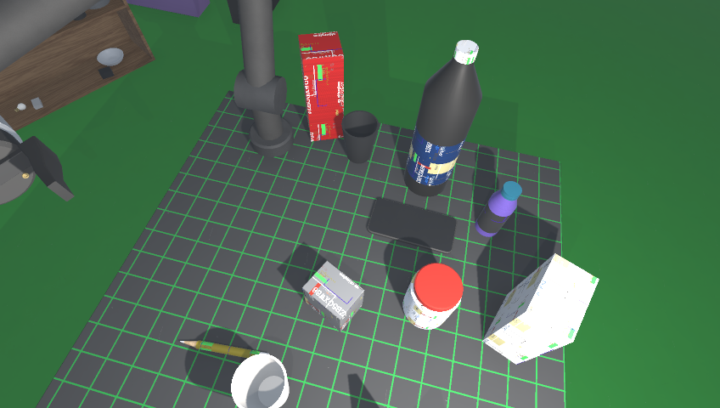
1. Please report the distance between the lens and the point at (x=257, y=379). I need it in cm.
56.0 cm
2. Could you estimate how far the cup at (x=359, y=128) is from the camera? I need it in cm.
78.5 cm
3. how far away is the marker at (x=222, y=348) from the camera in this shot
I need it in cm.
59.4 cm
